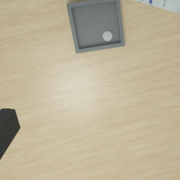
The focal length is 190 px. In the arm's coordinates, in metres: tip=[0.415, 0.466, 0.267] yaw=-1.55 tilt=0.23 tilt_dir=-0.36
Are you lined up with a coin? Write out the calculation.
Coin: at (107, 36)
Spot straight below the gripper: (97, 56)
Offset right in the picture ≈ 0.020 m
Offset up in the picture ≈ 0.040 m
Picture right, in the arm's axes = (cos(yaw), sin(yaw)) = (cos(-1.55), sin(-1.55)) = (0.021, -1.000)
Picture up, in the arm's axes = (-sin(yaw), cos(yaw)) = (1.000, 0.021)
Move = offset right · picture right + offset up · picture up = 0.020 · (0.021, -1.000) + 0.040 · (1.000, 0.021) = (0.040, -0.019) m
Goal = tip + move = (0.415, 0.466) + (0.040, -0.019) = (0.455, 0.447) m
Distance to move = √(0.040² + (-0.019)²) = 0.044 m
Lined up (within 0.02 m)? 0.044 ≥ 0.02, so no
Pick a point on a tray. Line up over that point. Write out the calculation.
Tray: at (95, 24)
Spot straight below the gripper: (97, 56)
Offset right in the picture ≈ -0.003 m
Offset up in the picture ≈ 0.061 m
Picture right, in the arm's axes = (cos(yaw), sin(yaw)) = (cos(-1.55), sin(-1.55)) = (0.021, -1.000)
Picture up, in the arm's axes = (-sin(yaw), cos(yaw)) = (1.000, 0.021)
Move = offset right · picture right + offset up · picture up = -0.003 · (0.021, -1.000) + 0.061 · (1.000, 0.021) = (0.061, 0.004) m
Goal = tip + move = (0.415, 0.466) + (0.061, 0.004) = (0.476, 0.470) m
Distance to move = √(0.061² + 0.004²) = 0.061 m
Lined up to begin with (within 0.02 m)? 0.061 ≥ 0.02, so no
